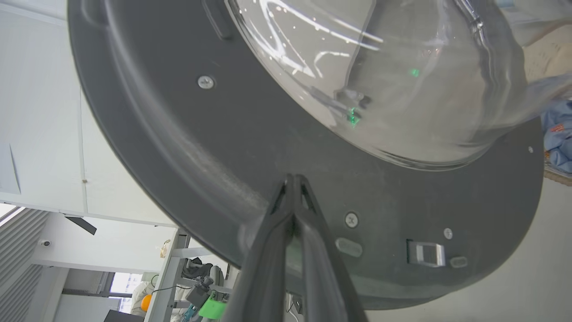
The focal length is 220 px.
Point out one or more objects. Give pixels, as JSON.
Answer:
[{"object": "glass bulge", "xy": [380, 76]}]

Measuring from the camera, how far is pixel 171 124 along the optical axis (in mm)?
121
